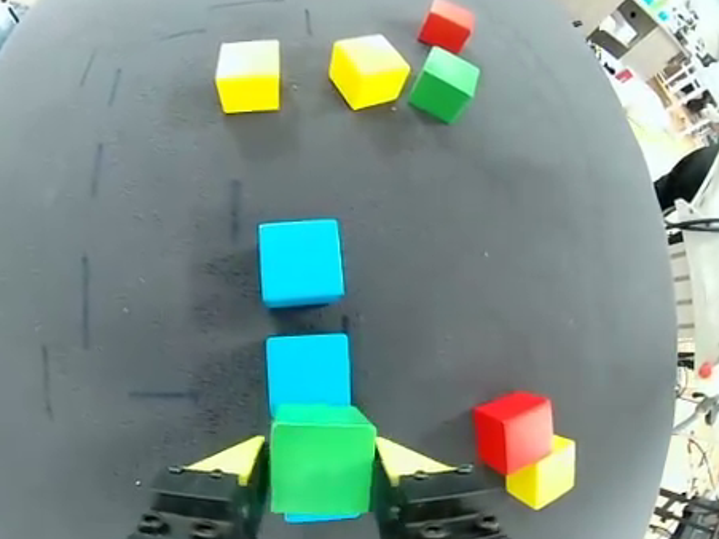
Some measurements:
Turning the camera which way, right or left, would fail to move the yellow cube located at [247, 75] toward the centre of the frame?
right

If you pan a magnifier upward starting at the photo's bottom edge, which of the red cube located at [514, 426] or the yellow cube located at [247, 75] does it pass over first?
the red cube

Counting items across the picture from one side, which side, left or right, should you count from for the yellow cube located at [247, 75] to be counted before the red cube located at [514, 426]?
left

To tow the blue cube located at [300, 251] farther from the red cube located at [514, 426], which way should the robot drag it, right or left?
left

